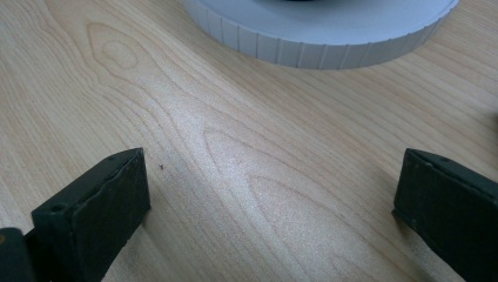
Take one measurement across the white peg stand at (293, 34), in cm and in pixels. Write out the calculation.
Real size ≈ 11.2 cm
Edge pixels: (210, 34), (431, 34)
Size in pixels = 431 − 210 = 221 px
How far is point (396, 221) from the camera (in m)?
0.092
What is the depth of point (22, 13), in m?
0.145
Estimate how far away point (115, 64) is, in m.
0.128
